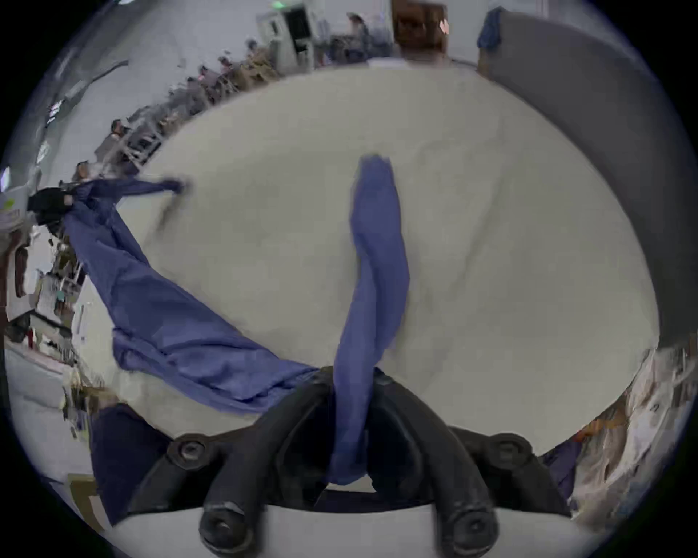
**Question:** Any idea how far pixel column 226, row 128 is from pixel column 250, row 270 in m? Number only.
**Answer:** 0.642

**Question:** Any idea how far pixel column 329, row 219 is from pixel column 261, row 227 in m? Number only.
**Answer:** 0.097

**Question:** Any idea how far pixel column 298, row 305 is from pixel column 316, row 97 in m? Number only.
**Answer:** 0.651

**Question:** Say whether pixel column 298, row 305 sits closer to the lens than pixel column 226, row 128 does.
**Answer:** yes

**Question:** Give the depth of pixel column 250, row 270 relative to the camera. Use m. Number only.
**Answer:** 0.238

